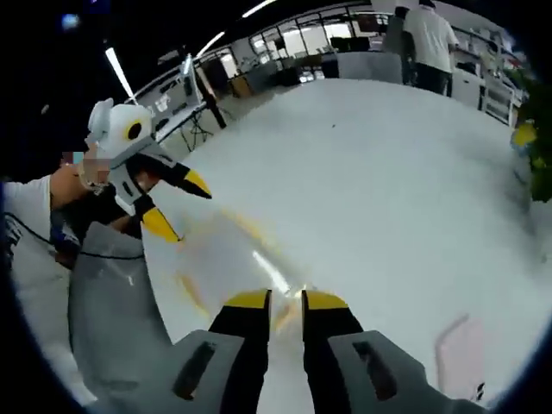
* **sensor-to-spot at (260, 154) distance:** 45.3 centimetres
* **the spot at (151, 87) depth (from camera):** 329.4 centimetres
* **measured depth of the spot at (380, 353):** 4.1 centimetres
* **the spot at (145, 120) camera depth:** 15.6 centimetres
